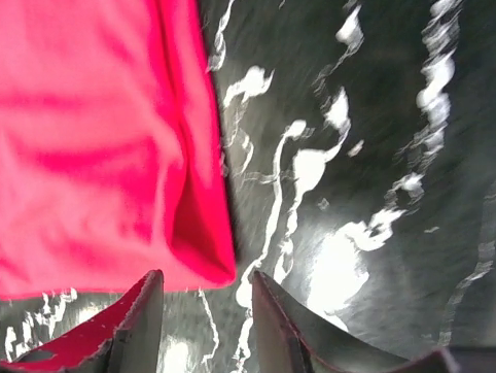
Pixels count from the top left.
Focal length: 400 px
Q1. In the direction the gripper is pointing, how far off is the red cloth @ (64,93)?
[A] 108cm
[B] 23cm
[C] 11cm
[D] 50cm
A1. C

Q2. Is the red cloth left or right of the gripper, and by how much?
[A] 7cm to the right
[B] 7cm to the left
A2. B

